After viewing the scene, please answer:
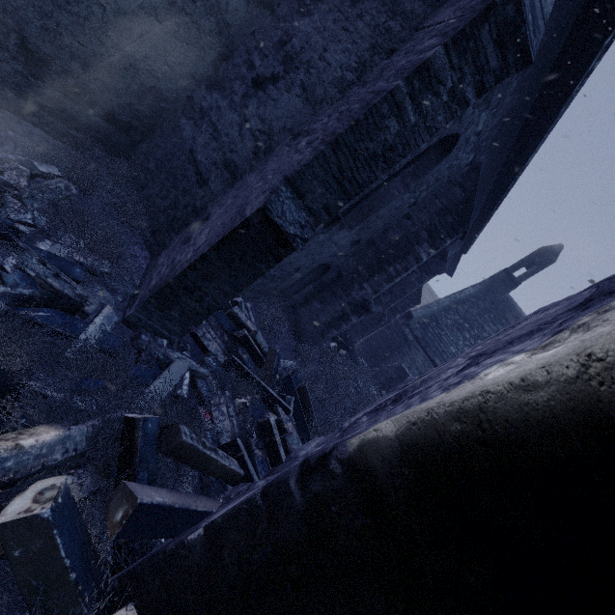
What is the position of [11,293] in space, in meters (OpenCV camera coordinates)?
(-2.39, -0.11, 2.49)

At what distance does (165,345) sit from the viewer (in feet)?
11.9

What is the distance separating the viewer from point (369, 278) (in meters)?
7.95

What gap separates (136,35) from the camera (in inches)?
158

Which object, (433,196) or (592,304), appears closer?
(592,304)

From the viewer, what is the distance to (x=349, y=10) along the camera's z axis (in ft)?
13.8

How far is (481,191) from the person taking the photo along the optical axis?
371 inches

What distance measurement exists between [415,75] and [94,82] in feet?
13.8

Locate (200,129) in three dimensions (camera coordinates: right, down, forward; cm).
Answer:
(-168, -278, 484)

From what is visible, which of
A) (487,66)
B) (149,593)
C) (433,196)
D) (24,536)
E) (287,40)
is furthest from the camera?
(433,196)

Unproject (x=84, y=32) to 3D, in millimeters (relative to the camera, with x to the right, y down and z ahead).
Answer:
(-2692, -3319, 3729)

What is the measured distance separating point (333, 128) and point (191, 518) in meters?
3.83

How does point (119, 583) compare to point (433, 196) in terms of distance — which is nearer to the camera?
point (119, 583)

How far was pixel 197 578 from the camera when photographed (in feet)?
5.38

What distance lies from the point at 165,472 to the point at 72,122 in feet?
16.2

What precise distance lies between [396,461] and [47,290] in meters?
3.30

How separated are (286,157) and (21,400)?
334cm

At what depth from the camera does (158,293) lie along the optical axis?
3.37 meters

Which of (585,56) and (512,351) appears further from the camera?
(585,56)

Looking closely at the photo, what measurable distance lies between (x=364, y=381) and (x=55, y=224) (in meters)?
10.5

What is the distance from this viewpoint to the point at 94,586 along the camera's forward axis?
1710 mm

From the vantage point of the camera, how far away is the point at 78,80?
4079 mm

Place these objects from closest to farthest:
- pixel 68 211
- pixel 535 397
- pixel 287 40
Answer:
pixel 535 397
pixel 68 211
pixel 287 40
